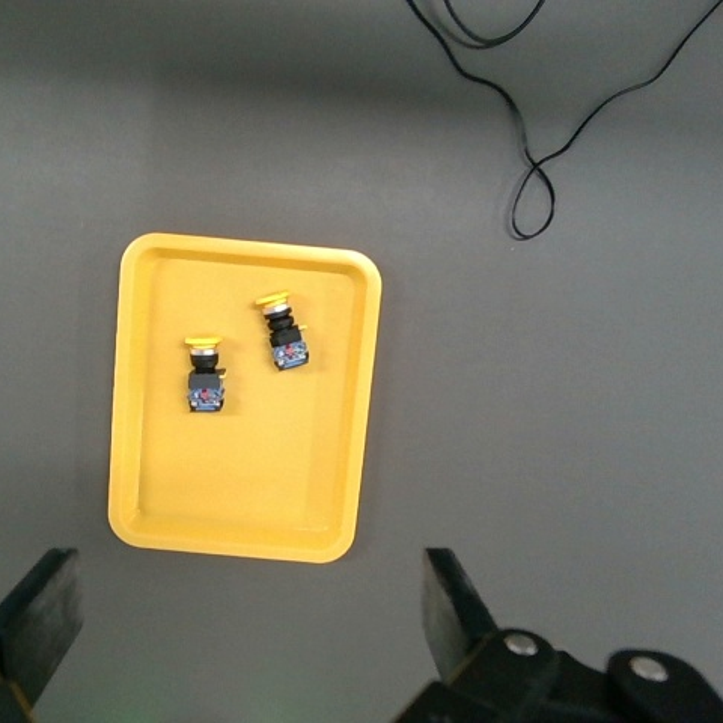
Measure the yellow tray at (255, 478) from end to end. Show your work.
Real size ≈ 33.2 cm
Edge pixels: (226, 553), (254, 242)
Apparent size = sqrt((254 - 226)^2 + (553 - 242)^2) = 312 px
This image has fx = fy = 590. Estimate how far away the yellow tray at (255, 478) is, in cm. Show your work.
Distance = focal length * real size / apparent size = 590 * 33.2 / 312 = 62.8 cm
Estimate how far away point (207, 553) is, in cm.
63.4
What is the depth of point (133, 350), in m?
0.606
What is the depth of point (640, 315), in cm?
61.8
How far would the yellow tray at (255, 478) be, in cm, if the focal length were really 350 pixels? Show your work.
Distance = focal length * real size / apparent size = 350 * 33.2 / 312 = 37.2 cm
